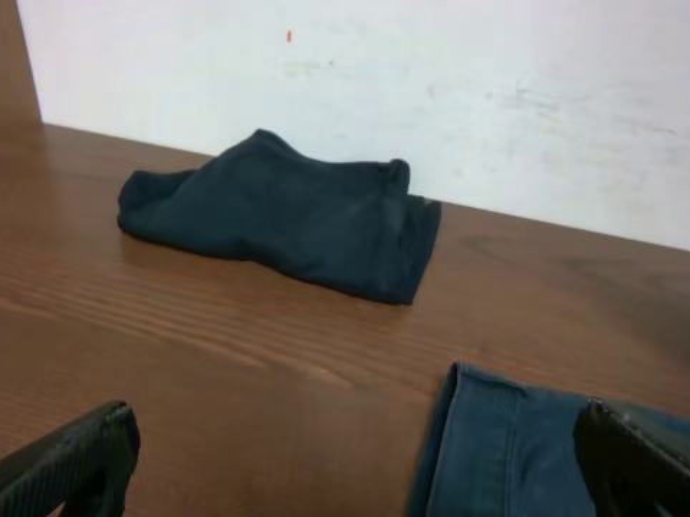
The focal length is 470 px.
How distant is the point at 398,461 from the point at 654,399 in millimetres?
216

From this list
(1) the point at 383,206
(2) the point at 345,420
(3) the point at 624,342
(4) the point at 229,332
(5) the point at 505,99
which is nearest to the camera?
(2) the point at 345,420

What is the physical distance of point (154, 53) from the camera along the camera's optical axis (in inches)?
22.80

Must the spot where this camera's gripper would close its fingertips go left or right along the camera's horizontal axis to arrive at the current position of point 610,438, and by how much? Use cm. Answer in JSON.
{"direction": "right", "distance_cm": 4.6}

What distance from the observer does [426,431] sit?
29.9 cm

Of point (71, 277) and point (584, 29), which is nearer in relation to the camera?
point (71, 277)

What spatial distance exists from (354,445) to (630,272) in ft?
1.311

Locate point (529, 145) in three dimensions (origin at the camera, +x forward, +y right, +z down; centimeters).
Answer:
(54.8, 22.0, -13.4)

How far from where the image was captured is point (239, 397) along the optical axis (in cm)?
30.6

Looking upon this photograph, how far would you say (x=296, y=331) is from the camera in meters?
0.367

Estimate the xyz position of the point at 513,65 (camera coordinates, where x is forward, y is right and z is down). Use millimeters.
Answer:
(509, 187, -214)

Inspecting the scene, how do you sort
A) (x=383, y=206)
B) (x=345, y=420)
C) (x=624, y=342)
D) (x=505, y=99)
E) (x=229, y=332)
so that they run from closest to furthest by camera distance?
(x=345, y=420) < (x=229, y=332) < (x=624, y=342) < (x=383, y=206) < (x=505, y=99)

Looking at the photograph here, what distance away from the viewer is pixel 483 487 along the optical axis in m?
0.260

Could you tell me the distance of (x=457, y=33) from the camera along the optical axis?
0.504m

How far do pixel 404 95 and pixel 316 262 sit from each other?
25.3 cm

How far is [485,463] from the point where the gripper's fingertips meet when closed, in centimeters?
21.5

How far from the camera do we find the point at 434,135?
0.563m

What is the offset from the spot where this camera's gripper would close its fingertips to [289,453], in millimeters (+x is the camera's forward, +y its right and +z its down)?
(180, -34, 81)

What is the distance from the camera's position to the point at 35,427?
27.1 centimetres

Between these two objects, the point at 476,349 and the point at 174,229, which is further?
the point at 174,229

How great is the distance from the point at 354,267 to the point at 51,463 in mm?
350

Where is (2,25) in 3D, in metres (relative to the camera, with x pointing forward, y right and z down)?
(0.570, -0.413, -0.282)

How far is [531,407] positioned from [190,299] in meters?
0.272

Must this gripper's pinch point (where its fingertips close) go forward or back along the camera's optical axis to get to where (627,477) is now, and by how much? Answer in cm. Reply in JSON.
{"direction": "back", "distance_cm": 1.9}

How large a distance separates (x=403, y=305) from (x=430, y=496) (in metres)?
0.178

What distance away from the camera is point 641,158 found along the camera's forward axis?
529 millimetres
